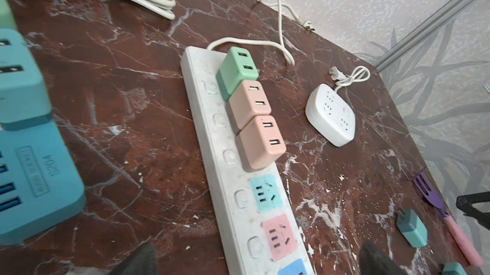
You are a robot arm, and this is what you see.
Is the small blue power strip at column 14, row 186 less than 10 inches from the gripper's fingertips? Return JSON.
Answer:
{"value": true}
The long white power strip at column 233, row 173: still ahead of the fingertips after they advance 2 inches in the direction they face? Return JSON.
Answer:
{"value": true}
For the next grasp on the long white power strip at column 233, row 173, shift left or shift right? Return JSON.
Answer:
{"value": "left"}
